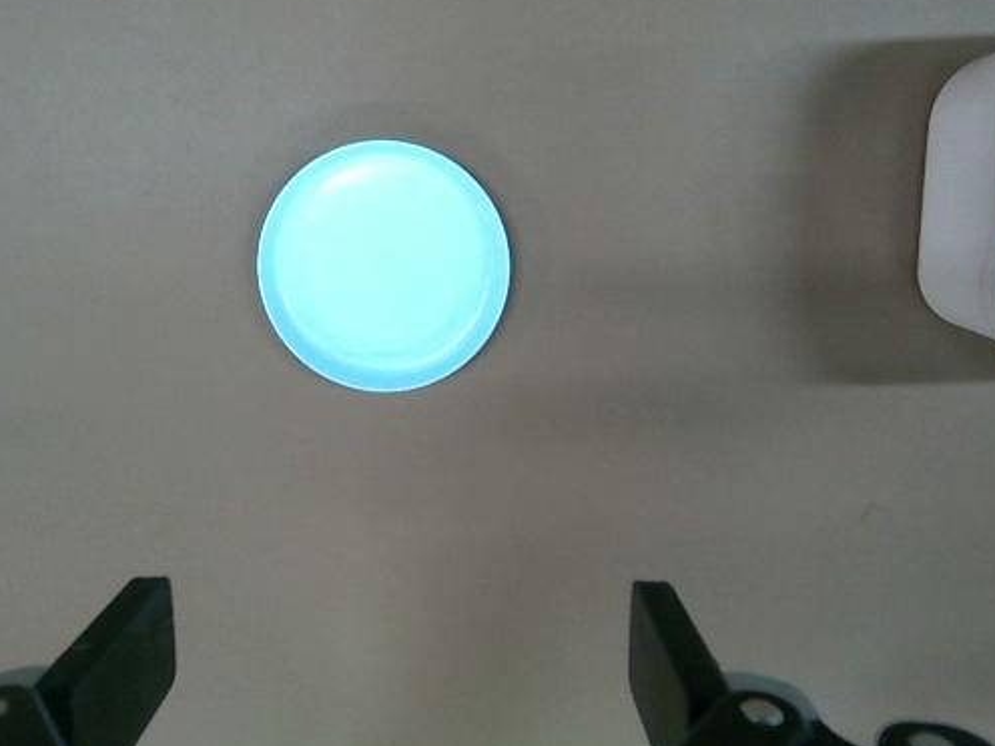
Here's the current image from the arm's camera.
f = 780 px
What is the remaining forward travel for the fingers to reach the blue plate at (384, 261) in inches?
17.0 inches forward.
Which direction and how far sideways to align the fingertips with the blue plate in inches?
That's 1.6 inches left.
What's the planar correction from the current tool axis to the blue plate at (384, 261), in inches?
Move 1.6 inches left and 3.0 inches up.
